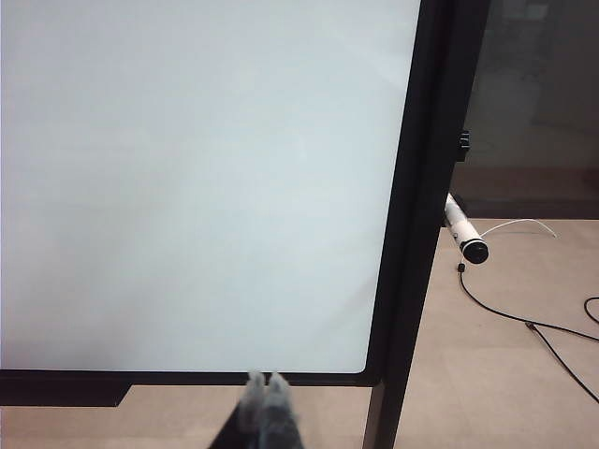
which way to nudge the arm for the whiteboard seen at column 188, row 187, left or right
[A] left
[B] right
[A]
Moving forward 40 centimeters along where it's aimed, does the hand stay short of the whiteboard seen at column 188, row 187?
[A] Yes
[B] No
[B]
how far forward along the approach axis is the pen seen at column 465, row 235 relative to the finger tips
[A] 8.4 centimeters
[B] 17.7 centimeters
[B]
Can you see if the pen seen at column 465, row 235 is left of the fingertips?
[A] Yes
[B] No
[B]
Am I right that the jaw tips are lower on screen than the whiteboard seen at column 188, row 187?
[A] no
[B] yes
[B]
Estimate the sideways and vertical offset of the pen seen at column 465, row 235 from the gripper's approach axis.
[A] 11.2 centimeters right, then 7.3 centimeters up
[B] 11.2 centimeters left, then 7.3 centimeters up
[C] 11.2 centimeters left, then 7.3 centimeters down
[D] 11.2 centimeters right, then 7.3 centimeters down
[D]
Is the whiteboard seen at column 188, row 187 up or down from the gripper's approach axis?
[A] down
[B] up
[A]
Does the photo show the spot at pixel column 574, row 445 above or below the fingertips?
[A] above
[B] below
[B]
